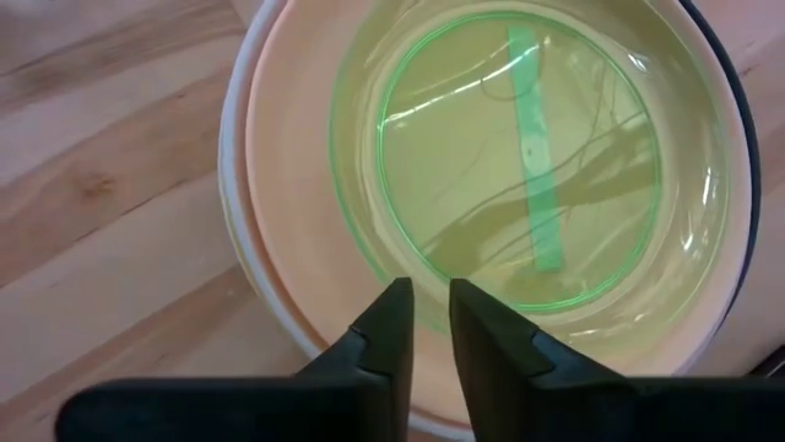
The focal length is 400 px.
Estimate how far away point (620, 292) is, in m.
0.15
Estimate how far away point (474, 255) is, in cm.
15.5
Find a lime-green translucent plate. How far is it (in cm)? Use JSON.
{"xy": [528, 160], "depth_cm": 16.4}
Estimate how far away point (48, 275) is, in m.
0.17
